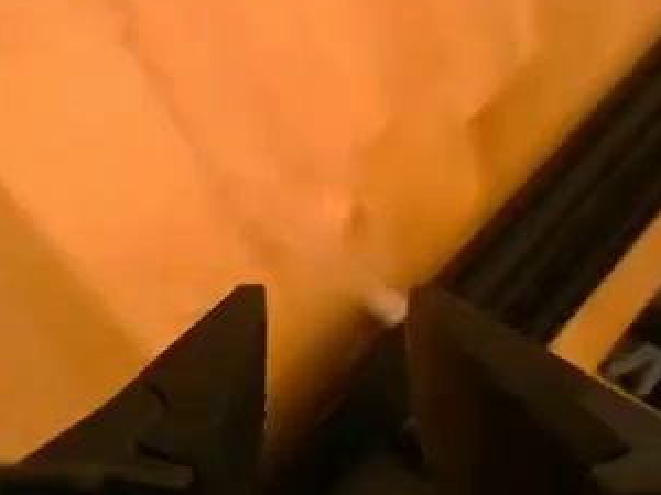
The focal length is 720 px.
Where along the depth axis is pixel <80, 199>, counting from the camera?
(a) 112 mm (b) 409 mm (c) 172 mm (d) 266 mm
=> (c)
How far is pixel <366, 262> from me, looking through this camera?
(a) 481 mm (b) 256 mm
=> (b)
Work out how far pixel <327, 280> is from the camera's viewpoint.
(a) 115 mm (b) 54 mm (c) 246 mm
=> (c)
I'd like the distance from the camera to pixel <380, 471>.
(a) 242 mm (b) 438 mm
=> (a)
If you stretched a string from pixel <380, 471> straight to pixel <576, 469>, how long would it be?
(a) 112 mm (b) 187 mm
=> (b)
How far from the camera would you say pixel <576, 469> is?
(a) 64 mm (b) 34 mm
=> (a)
